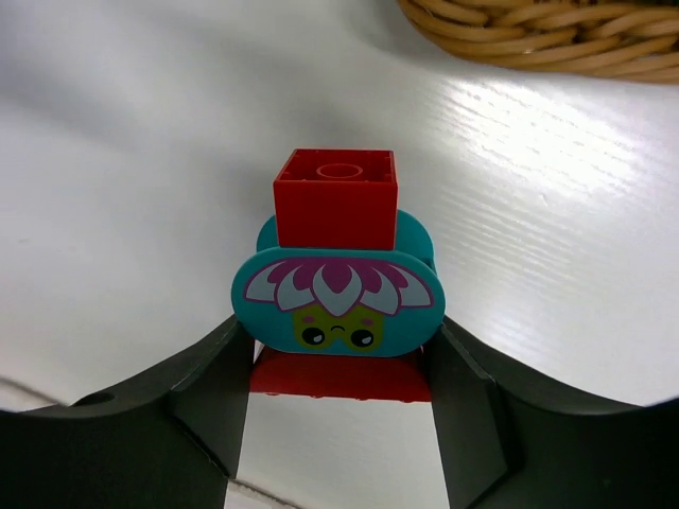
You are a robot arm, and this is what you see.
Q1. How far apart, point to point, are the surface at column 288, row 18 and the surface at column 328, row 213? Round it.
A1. 10 centimetres

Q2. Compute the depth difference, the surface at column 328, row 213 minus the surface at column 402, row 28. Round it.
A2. -5 centimetres

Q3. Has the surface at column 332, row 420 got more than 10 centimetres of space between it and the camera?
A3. Yes

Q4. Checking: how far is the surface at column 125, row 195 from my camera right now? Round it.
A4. 20 centimetres

